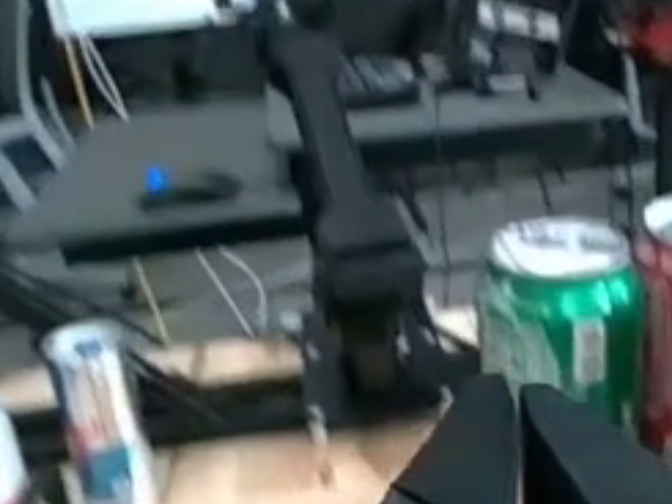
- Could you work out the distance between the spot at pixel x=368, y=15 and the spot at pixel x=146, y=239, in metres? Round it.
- About 0.70 m.
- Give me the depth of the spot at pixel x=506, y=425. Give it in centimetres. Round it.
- Around 9 cm.
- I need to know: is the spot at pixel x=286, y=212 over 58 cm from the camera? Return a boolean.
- true
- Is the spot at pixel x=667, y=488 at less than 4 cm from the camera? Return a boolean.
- false
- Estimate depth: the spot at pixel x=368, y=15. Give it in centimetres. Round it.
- Close to 45 cm.
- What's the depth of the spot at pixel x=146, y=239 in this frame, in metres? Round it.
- I'd say 1.10 m.
